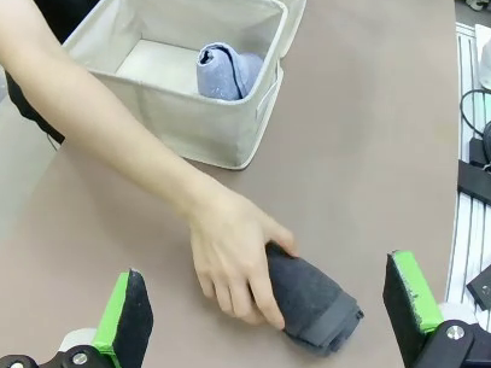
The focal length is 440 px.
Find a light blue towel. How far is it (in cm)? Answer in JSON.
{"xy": [228, 74], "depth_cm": 56.6}
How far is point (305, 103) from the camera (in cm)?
68.3
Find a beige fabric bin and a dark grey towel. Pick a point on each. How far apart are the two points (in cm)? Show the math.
Beige fabric bin: at (140, 40), depth ≈ 76.9 cm
Dark grey towel: at (322, 315), depth ≈ 42.6 cm
Offset across the image ≈ 44.7 cm
Depth offset = 76.9 - 42.6 = 34.3 cm
Total distance = sqrt(offset across the image^2 + depth offset^2) = sqrt(44.7^2 + 34.3^2) = 56.3 cm
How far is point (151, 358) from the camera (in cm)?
47.3
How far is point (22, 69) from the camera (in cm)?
47.7
